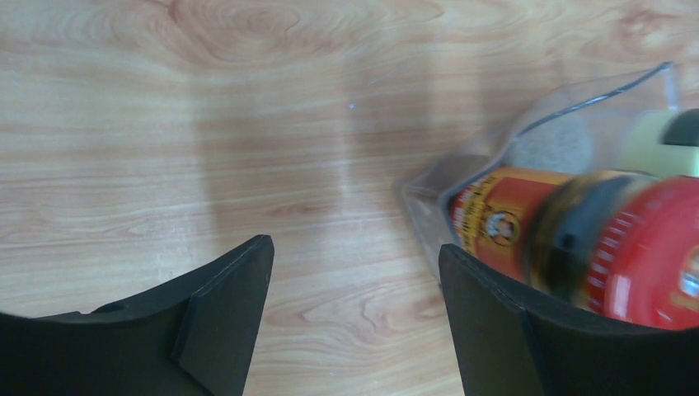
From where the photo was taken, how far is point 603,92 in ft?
0.872

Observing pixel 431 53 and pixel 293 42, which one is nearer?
pixel 293 42

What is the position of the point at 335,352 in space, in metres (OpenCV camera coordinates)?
(-0.013, 0.100, 0.236)

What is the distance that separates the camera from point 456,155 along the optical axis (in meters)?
0.236

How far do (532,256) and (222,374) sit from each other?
115mm

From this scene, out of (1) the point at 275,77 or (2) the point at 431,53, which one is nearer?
(1) the point at 275,77

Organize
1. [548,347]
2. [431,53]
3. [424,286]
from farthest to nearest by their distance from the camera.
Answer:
1. [424,286]
2. [431,53]
3. [548,347]

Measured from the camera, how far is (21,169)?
0.165 metres

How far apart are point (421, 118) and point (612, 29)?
16.8cm

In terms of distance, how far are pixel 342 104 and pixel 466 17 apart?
9.7 cm

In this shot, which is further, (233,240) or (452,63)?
(452,63)

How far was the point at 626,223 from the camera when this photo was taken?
0.108 m

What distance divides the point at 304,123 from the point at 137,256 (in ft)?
0.378

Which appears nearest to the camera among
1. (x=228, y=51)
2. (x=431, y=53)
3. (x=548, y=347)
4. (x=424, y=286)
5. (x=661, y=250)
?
(x=548, y=347)

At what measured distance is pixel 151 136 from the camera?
0.179m

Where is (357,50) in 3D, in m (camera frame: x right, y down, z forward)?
(0.001, -0.087, 0.204)

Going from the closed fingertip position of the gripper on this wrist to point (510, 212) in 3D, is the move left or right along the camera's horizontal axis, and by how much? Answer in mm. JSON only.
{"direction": "right", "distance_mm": 67}

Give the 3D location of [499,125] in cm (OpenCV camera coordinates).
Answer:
(9.9, -5.2, 24.2)

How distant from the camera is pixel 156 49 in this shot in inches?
6.81

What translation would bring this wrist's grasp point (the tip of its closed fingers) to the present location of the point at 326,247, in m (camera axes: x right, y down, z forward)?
(-0.017, 0.010, 0.071)

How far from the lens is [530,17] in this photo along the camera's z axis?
9.23 inches

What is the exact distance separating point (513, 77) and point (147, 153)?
0.229 metres

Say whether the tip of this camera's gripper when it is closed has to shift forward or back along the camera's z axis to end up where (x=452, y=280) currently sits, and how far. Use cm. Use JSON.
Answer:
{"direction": "back", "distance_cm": 2.4}

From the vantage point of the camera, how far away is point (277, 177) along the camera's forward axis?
7.99 inches

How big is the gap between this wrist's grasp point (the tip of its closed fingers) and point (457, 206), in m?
0.066

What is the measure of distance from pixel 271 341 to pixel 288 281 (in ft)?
0.132

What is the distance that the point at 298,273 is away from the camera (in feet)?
0.713
